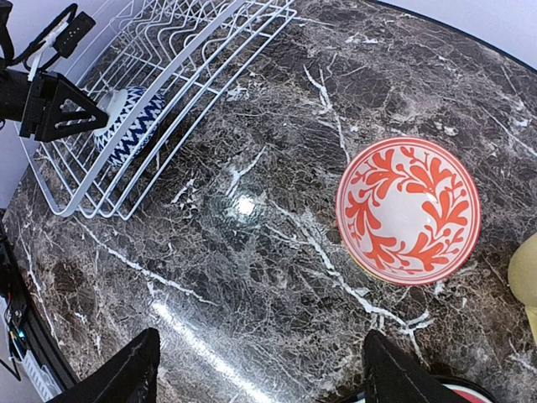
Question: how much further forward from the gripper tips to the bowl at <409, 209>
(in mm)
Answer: Roughly 142 mm.

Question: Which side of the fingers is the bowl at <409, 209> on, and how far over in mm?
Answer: Right: 129 mm.

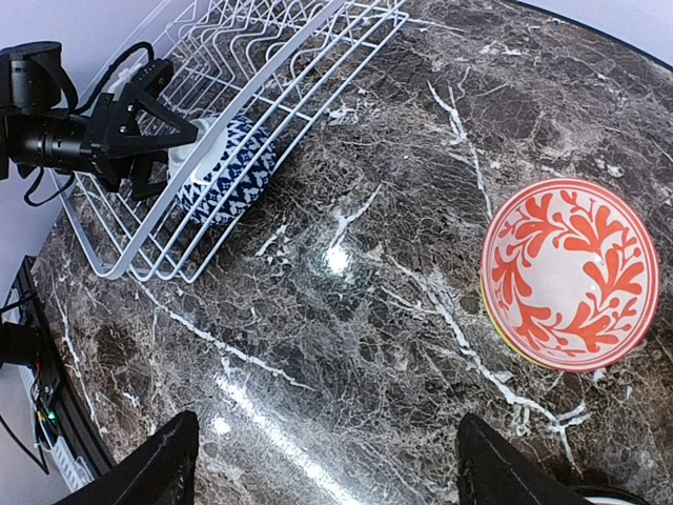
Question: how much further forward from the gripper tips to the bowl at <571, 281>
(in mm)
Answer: Roughly 115 mm.

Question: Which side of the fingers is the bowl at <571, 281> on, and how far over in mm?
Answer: Right: 164 mm.

